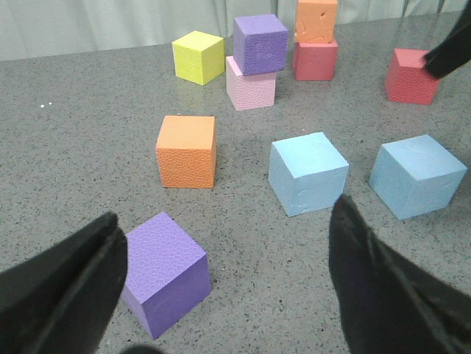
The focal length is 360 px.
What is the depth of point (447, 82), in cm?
60.3
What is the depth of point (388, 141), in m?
0.48
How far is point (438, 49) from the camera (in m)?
0.31
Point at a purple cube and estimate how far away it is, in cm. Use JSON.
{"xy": [167, 280], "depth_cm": 26.5}
